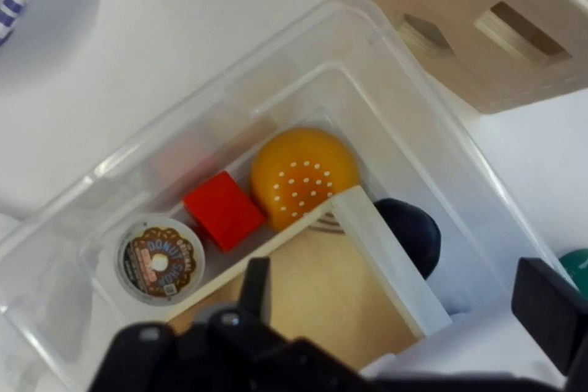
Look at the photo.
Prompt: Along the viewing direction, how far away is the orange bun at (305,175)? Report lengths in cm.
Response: ~26.9 centimeters.

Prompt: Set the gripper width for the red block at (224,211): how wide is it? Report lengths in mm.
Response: ~39 millimeters.

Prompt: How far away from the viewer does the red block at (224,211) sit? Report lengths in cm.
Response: ~25.6 centimeters.

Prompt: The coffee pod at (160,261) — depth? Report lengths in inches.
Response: ~9.5 inches.

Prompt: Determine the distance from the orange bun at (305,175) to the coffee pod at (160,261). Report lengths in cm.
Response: ~9.5 centimeters.

